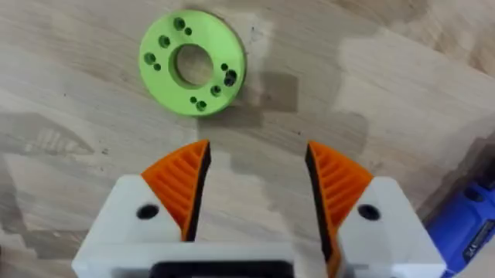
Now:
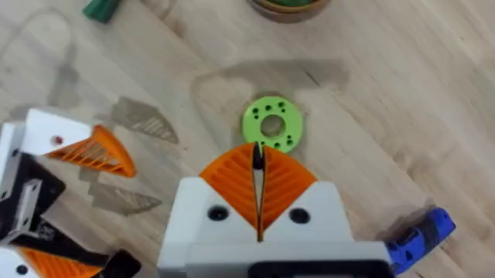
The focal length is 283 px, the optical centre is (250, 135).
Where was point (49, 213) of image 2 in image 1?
out of view
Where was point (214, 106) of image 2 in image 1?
[109, 77]
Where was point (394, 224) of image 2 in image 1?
[468, 154]
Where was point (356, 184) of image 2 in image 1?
[381, 114]
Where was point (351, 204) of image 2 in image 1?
[384, 147]
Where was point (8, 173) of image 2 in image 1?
out of view
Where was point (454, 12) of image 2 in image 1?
out of view
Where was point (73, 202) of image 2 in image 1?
[20, 259]
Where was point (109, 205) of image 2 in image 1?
[60, 251]
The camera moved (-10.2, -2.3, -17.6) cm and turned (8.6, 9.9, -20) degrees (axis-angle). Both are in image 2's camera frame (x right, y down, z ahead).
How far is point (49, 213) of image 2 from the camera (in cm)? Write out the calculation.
Same point in image 1: out of view, so can't triangulate
Estimated depth ~ 45.5 cm
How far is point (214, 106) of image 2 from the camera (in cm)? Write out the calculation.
Same point in image 1: (109, 77)
Lens distortion: small
Corrected for the turn = (109, 77) rotated by (-8.6, -9.9, 20) degrees = (73, 60)
Parallax in x = 73 - 214 = -141 px
Pixels from centre = 73 - 250 = -177 px
Depth = (focal length * move right - pixels from centre * move ahead) / parallax = (283 * (-10.2) - (-177) * (-17.6)) / (-141) = (-2886.6 - 3115.2) / (-141) = -6001.8 / (-141) = 42.6 cm
